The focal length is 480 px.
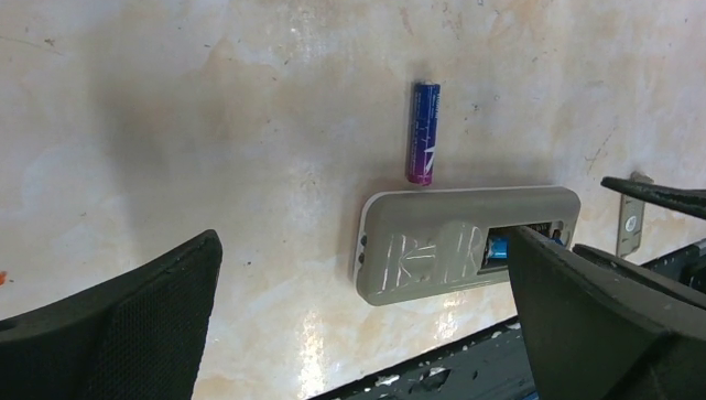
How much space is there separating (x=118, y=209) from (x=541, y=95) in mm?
198

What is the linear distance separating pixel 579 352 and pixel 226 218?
0.125 m

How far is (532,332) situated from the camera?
4.97 inches

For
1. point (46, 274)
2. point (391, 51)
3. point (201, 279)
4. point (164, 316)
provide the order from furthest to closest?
point (391, 51), point (46, 274), point (201, 279), point (164, 316)

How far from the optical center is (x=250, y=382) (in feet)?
0.680

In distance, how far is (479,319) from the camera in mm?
271

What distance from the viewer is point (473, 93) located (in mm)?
215

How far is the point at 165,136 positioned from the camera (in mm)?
157

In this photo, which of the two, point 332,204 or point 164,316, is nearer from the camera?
point 164,316

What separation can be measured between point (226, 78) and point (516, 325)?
22.5cm

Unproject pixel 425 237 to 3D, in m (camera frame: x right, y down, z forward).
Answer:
(0.031, 0.016, 0.202)

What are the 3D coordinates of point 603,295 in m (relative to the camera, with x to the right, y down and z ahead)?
(0.049, 0.019, 0.092)

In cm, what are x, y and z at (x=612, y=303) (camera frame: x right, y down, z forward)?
(4.8, 1.9, 8.8)

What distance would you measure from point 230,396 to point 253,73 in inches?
5.26

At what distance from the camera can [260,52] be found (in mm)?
163

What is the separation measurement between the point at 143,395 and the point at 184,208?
0.268 feet

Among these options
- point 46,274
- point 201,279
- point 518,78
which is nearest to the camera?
point 201,279

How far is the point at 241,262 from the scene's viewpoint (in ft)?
0.610

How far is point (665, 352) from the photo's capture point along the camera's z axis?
7.2 centimetres

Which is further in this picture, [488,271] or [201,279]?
[488,271]

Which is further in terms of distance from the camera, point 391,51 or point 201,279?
point 391,51

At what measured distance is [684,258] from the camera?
0.373m
